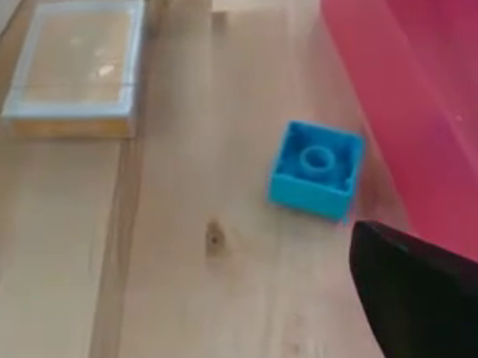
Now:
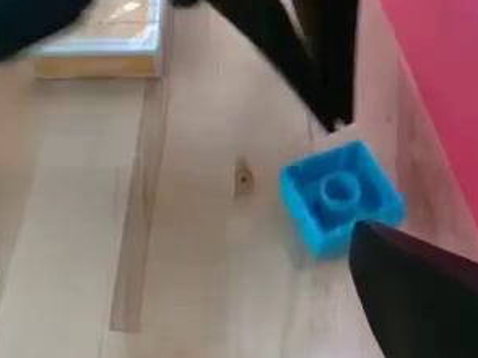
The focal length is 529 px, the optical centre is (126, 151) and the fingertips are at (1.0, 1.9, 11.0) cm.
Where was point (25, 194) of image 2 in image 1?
[2, 256]
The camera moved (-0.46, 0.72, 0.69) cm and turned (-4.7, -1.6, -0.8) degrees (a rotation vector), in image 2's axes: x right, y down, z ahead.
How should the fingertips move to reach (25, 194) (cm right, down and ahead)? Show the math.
Same point in image 1: (2, 256)
Lens distortion: small
With the camera's turn undone = (2, 256) rotated by (4.7, 1.6, 0.8) degrees = (18, 209)
Parallax in y = 209 − 194 = 15 px
Pixels from centre = 209 − 151 = 58 px
Depth = (focal length × move down − pixels from centre × move ahead) / parallax = (529 × 0.72 − 58 × 0.69) / 15 = (380.88 − 40.02) / 15 = 340.86 / 15 = 22.7 cm
Right of the camera = (x − centre x) × depth / focal length = (25 − 126) × 22.7 / 529 = -4.3 cm
Down from the camera = (y − centre y) × depth / focal length = (194 − 151) × 22.7 / 529 = 1.8 cm
Offset = (right, down, depth) − fingertips = (-4.3, 1.8, 22.7) − (1.0, 1.9, 11.0) = (-5.3, -0.1, 11.7) cm
Between the fingers? no
